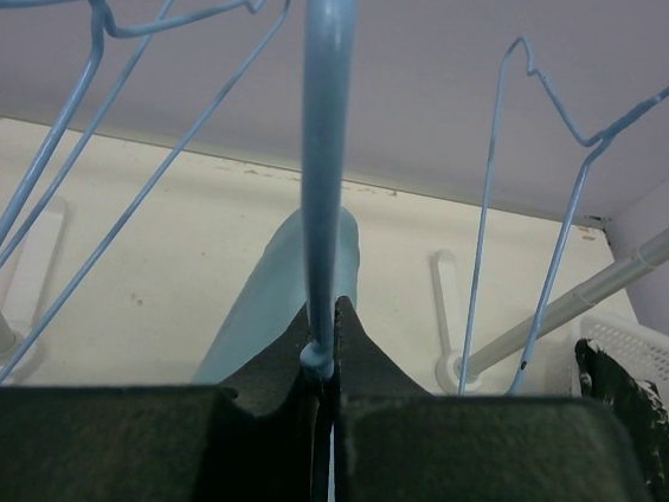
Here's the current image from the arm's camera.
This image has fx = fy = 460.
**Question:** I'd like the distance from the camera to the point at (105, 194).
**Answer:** 0.602 m

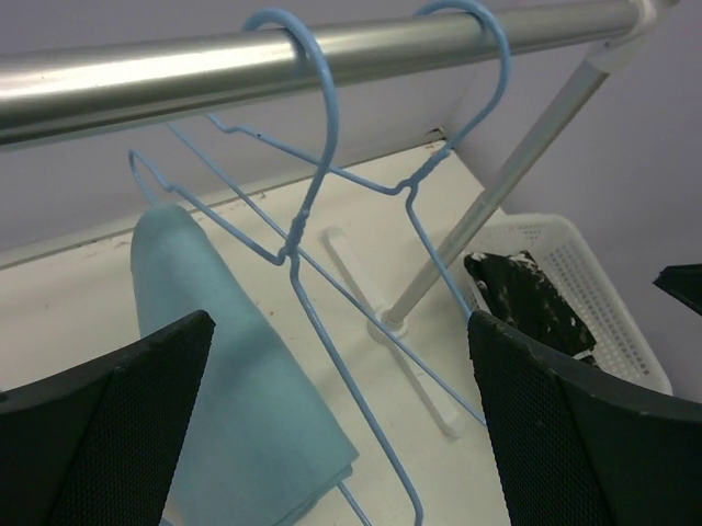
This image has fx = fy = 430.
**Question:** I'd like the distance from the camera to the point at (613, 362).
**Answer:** 0.710 m

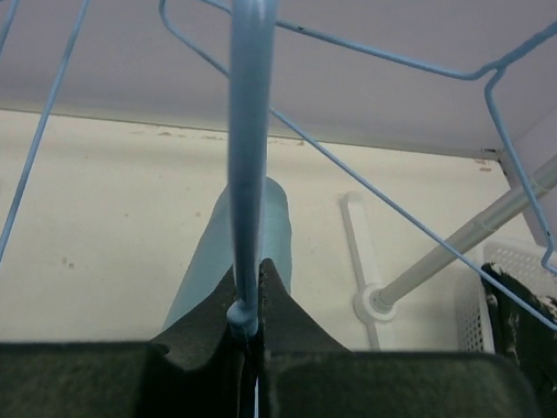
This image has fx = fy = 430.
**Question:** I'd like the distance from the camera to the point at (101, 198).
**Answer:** 0.582 m

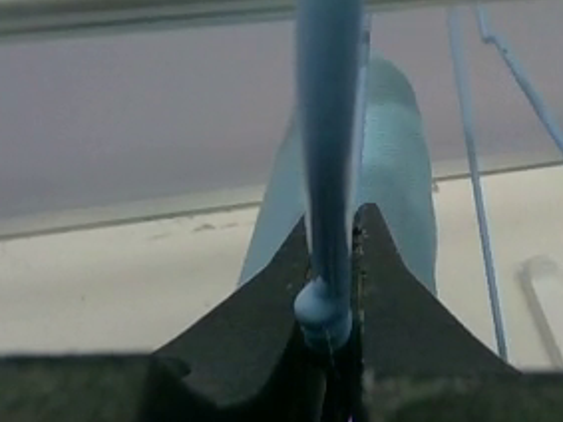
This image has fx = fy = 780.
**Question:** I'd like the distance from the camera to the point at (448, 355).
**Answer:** 0.084 m

